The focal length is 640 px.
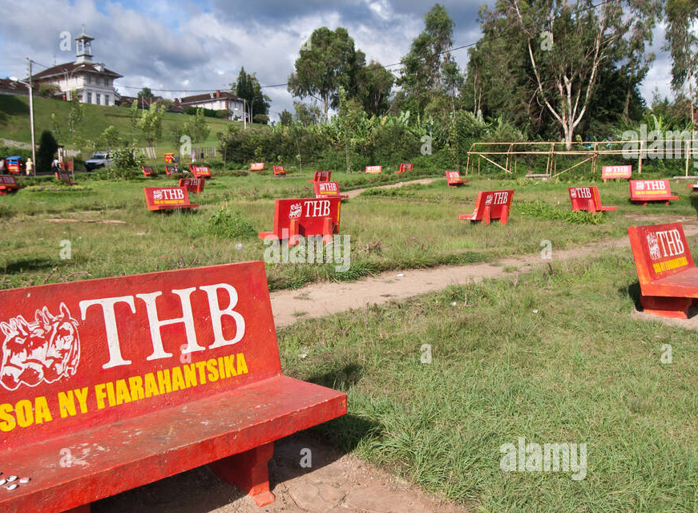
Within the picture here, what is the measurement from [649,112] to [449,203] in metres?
32.8

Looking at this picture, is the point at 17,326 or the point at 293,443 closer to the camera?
the point at 17,326

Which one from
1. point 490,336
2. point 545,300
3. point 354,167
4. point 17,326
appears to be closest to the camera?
point 17,326

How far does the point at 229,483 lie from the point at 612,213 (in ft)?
57.1

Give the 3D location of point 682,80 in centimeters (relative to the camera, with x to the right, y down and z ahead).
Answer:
(2686, -1415, 5469)

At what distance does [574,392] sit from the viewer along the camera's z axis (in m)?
4.83

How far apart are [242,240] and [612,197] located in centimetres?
1568

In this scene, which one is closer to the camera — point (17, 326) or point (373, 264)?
point (17, 326)

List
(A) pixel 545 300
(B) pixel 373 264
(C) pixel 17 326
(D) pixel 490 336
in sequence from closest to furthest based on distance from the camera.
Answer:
(C) pixel 17 326, (D) pixel 490 336, (A) pixel 545 300, (B) pixel 373 264

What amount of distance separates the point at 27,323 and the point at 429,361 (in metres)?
3.51

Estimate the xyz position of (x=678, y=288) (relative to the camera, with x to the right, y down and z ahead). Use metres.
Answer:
(3.47, 0.35, 7.02)

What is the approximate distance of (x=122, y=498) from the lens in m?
3.40

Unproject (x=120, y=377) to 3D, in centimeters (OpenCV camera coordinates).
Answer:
(-122, 64, 334)

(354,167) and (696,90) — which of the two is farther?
(696,90)

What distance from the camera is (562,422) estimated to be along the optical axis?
4.26m

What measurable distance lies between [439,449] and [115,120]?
7507 cm

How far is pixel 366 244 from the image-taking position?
1240cm

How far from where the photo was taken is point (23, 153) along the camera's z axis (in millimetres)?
50931

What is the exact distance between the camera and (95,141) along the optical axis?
2459 inches

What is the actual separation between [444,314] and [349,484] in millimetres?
3948

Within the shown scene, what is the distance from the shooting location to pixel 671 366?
552 cm

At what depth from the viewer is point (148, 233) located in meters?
14.1

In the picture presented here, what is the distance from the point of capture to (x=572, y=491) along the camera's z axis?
3395 mm
